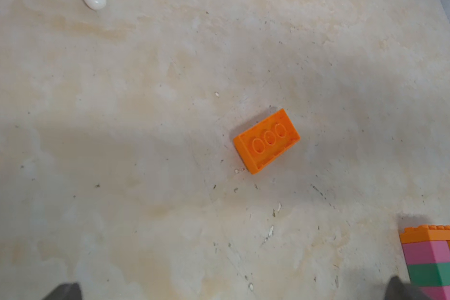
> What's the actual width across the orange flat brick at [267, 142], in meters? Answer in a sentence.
The span of the orange flat brick at [267, 142] from edge to edge is 0.033m.
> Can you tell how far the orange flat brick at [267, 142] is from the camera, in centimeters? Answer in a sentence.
The camera is separated from the orange flat brick at [267, 142] by 27.3cm.
